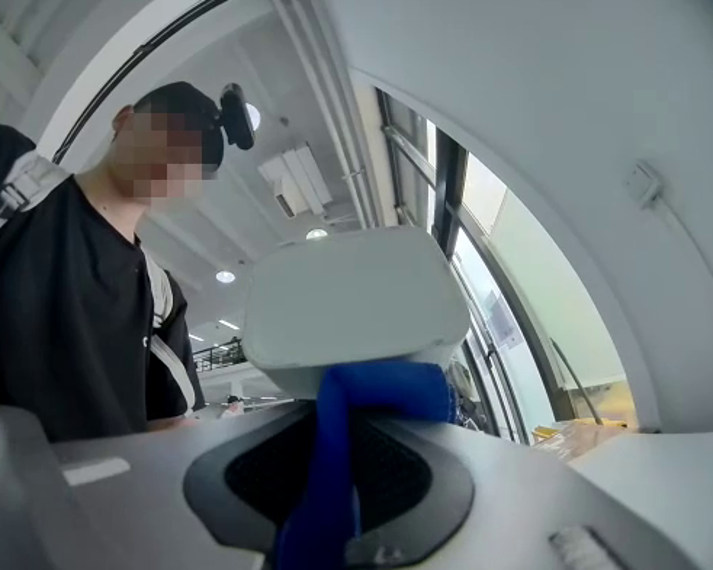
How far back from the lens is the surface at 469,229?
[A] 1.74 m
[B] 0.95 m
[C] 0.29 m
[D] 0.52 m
A
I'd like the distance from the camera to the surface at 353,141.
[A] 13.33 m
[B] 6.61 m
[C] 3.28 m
C
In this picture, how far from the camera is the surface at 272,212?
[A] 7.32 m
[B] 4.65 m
B
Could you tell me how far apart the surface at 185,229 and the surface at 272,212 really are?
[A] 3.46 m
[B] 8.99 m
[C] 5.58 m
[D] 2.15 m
D
